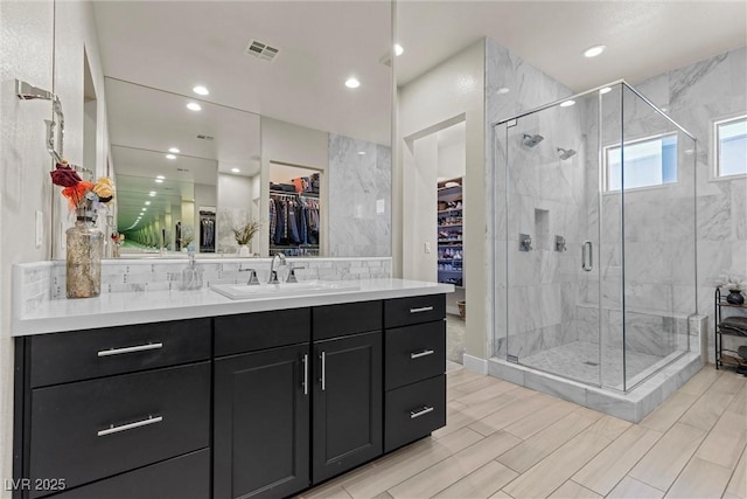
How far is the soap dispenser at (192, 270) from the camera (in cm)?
166.9
